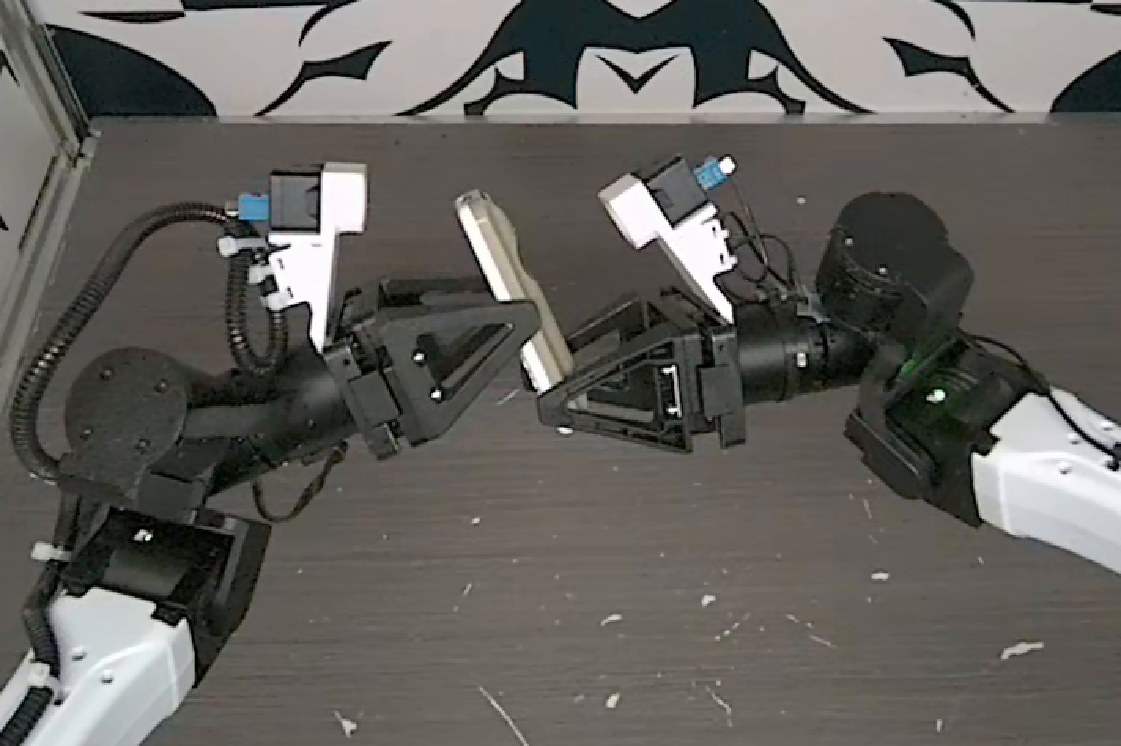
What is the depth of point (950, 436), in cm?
58.9
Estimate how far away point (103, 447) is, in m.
0.52
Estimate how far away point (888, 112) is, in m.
1.26
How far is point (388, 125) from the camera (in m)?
1.25
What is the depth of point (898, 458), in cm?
60.1
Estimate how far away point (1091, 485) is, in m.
0.55
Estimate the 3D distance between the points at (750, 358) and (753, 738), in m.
0.37
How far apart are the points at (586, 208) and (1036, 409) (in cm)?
24.6
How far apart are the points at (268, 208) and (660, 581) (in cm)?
49.1
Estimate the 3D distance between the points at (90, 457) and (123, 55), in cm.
78.6
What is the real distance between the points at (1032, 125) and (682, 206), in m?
0.78
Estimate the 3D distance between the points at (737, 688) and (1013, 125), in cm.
68.7
